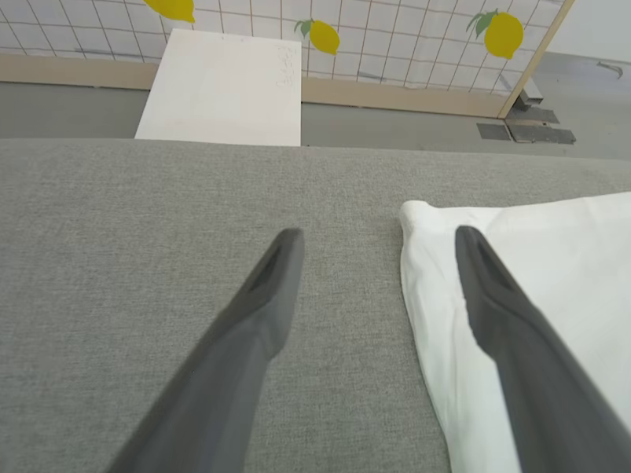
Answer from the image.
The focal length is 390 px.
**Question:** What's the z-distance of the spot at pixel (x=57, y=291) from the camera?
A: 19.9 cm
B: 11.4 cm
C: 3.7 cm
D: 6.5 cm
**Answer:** A

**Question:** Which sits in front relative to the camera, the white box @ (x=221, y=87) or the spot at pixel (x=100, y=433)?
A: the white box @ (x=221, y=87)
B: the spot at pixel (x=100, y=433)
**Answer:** B

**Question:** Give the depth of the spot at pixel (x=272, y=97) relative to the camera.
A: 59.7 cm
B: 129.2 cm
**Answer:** A

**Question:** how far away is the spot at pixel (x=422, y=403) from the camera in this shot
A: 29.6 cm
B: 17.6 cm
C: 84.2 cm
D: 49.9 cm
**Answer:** B

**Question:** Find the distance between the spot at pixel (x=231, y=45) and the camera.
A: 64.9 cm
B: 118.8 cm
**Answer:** A

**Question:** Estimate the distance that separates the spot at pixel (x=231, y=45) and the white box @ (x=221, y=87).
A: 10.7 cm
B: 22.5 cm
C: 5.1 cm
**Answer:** A

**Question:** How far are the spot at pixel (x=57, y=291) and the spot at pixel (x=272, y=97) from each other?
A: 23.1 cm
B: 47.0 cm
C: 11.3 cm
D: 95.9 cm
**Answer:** B

